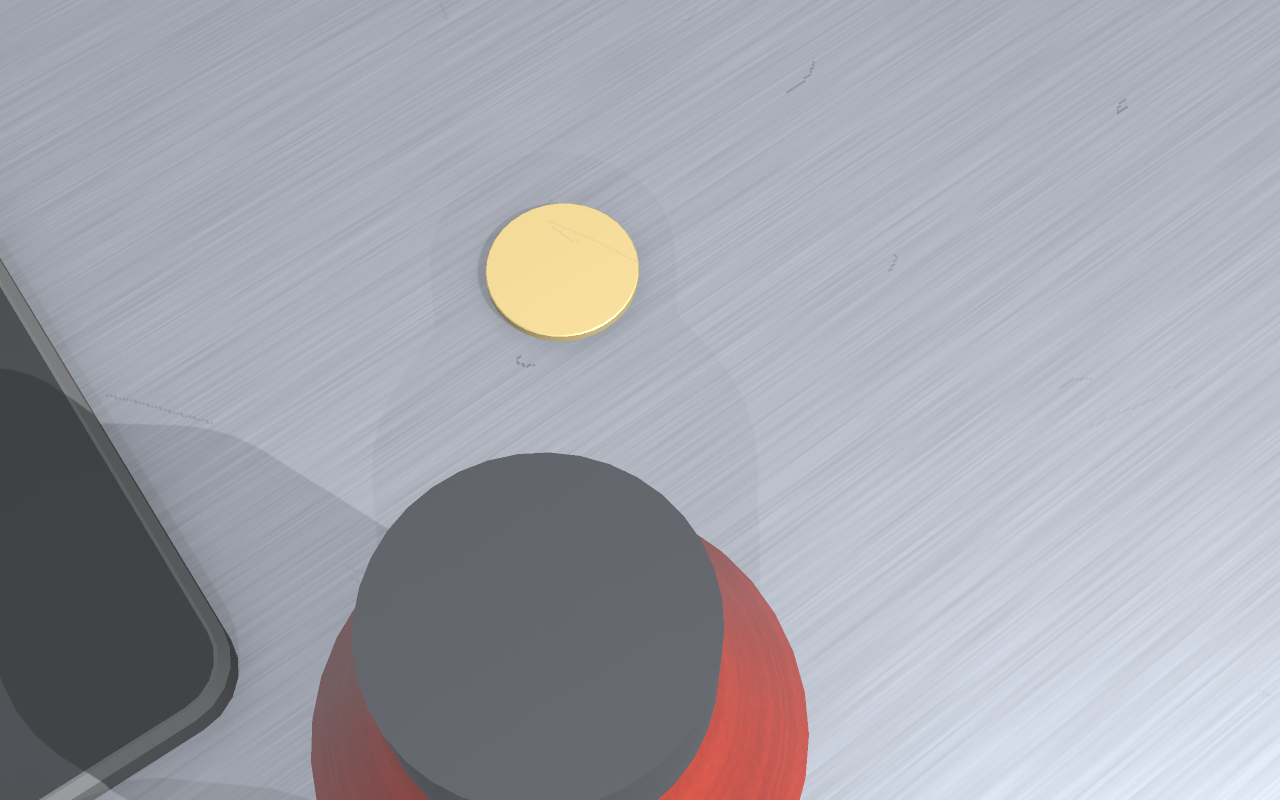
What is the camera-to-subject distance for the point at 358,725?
0.494 ft

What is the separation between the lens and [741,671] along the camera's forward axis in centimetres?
15.2

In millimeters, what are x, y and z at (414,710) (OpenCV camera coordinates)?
(-18, 24, 130)

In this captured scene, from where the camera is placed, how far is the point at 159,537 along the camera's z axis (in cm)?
24.5

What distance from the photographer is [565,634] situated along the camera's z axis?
0.132 meters

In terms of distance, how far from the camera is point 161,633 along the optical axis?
0.238 m

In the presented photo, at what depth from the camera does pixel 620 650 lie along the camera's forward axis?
0.132 metres

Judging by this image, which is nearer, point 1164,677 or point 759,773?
point 759,773

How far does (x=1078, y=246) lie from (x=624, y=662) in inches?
6.59

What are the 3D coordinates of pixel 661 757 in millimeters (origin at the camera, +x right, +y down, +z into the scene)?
(2, 28, 128)

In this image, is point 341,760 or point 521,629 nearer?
point 521,629

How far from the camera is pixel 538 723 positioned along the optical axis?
0.424 feet

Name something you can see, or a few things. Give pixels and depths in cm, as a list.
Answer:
- coin (562, 272): 27.0 cm

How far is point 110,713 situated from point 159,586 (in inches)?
0.76

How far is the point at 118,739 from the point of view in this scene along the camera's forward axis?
23.1 cm

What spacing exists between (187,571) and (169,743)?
0.083 feet

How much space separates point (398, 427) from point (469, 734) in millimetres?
136

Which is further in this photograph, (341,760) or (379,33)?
(379,33)
